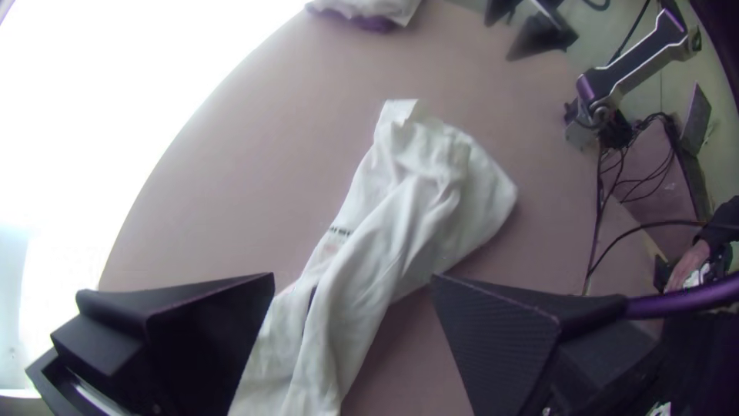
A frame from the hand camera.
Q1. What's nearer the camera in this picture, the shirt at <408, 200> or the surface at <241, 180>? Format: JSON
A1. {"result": "shirt at <408, 200>"}

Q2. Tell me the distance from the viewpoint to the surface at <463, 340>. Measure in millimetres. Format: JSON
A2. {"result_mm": 81}

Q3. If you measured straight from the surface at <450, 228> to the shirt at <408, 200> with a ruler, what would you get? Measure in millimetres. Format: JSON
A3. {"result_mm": 61}

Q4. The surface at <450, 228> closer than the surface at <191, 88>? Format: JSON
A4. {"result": true}

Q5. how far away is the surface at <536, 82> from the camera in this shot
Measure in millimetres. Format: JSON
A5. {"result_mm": 410}

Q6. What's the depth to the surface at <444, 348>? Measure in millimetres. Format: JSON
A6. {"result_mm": 287}

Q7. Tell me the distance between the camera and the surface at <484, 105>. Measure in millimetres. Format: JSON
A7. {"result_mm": 392}

